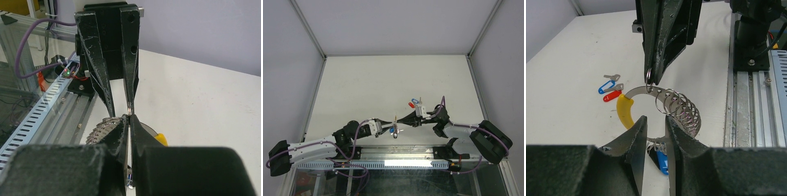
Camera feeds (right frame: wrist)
> In three-dimensional space, how far apart are the spot at pixel 702,61 and the blue-tagged key near 664,162 in centimeters? Digits only.
26.0
> I'm checking: the blue-tagged key near 664,162 further than 10 cm from the camera?
yep
> Tell me how far it is between the red tag near 612,95 and the blue tag near 606,87. In centimeters, please. Digits only.
3.9
> Between the spot at pixel 766,138 and the spot at pixel 712,22, what's the distance in centimeters? Digits only.
38.1
> Depth estimate for the red tag near 612,95, please. In centimeters, please. Digits only.
38.8
